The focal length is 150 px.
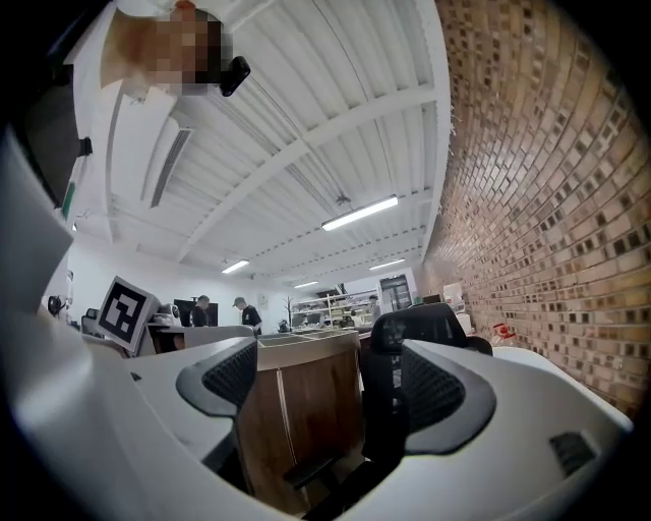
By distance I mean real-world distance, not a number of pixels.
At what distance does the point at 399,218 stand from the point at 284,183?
2535 millimetres

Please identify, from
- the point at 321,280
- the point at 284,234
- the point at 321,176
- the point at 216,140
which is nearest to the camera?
the point at 216,140

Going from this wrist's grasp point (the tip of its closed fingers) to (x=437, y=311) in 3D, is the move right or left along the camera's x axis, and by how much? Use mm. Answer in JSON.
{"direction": "right", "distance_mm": 401}

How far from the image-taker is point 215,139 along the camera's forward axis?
45.70 inches

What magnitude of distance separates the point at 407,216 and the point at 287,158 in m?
2.782

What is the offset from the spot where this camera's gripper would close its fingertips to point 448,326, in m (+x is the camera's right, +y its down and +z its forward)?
(0.406, 0.159, 0.304)

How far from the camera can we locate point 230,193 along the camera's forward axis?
1908 mm

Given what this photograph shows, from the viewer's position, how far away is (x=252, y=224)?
2.789 meters

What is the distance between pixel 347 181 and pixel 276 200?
116.9cm

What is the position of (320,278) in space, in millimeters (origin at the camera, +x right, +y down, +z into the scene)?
(-291, 610, 5891)

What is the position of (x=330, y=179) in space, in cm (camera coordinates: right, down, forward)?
(2.4, -120.6, 204.8)

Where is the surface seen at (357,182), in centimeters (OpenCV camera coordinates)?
(44.6, -122.7, 215.5)

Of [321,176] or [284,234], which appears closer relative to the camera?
[321,176]

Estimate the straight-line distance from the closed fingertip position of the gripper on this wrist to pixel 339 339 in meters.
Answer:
0.577

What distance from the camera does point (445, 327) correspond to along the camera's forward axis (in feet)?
1.382

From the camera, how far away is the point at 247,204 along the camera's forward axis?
7.350 feet

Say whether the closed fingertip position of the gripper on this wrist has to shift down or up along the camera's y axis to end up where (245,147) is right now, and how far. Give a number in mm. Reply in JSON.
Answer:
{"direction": "up", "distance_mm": 1364}

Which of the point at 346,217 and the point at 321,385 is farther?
the point at 346,217

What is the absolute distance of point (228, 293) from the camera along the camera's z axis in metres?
4.410

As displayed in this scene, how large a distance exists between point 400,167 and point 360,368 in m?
2.451

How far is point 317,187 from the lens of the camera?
217.2 centimetres

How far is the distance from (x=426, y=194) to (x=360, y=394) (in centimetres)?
309.1

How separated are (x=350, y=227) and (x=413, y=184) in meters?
1.569

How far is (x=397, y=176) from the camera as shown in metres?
2.060

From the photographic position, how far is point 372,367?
0.562 m

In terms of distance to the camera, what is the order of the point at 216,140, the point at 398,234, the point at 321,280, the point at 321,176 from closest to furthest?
the point at 216,140 < the point at 321,176 < the point at 398,234 < the point at 321,280

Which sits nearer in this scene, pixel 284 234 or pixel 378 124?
pixel 378 124
